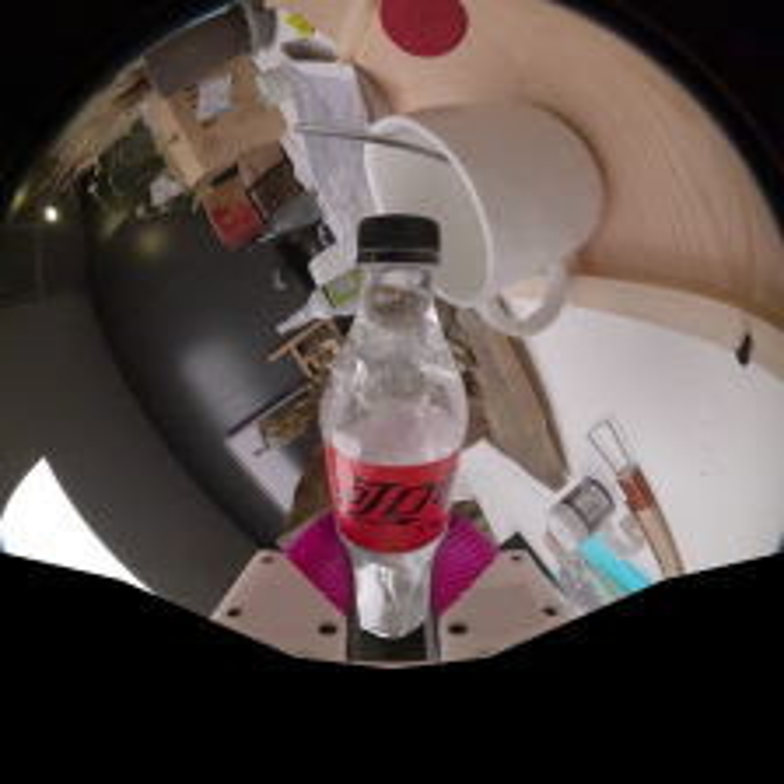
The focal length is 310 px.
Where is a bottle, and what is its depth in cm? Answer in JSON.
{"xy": [393, 404], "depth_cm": 8.3}
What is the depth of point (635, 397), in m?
0.155
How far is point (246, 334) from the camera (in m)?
2.058
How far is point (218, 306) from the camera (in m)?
1.951
